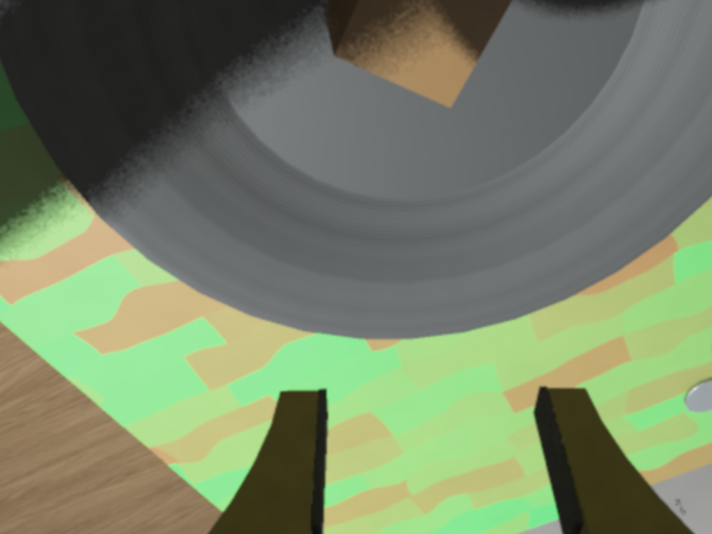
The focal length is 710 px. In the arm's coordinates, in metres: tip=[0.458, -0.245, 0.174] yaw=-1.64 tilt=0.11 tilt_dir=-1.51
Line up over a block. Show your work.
Block: at (417, 25)
Spot straight below the gripper: (341, 49)
Error right in the picture ≈ 0.017 m
Error up in the picture ≈ 0.018 m
Picture right, in the arm's axes = (cos(yaw), sin(yaw)) = (cos(-1.64), sin(-1.64)) = (-0.069, -0.998)
Picture up, in the arm's axes = (-sin(yaw), cos(yaw)) = (0.998, -0.069)
Move = error right · picture right + error up · picture up = 0.017 · (-0.069, -0.998) + 0.018 · (0.998, -0.069) = (0.017, -0.018) m
New position = tip + move = (0.458, -0.245) + (0.017, -0.018) = (0.475, -0.263) m
Length of the move = √(0.017² + (-0.018)²) = 0.025 m
Lined up already (within 0.02 m)? 0.025 ≥ 0.02, so no
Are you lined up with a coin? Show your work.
Coin: at (708, 394)
Spot straight below the gripper: (341, 49)
Error right in the picture ≈ 0.180 m
Error up in the picture ≈ -0.180 m
Picture right, in the arm's axes = (cos(yaw), sin(yaw)) = (cos(-1.64), sin(-1.64)) = (-0.069, -0.998)
Picture up, in the arm's axes = (-sin(yaw), cos(yaw)) = (0.998, -0.069)
Move = error right · picture right + error up · picture up = 0.180 · (-0.069, -0.998) + (-0.180) · (0.998, -0.069) = (-0.192, -0.167) m
New position = tip + move = (0.458, -0.245) + (-0.192, -0.167) = (0.266, -0.412) m
Length of the move = √((-0.192)² + (-0.167)²) = 0.254 m
Lined up (within 0.02 m)? 0.254 ≥ 0.02, so no
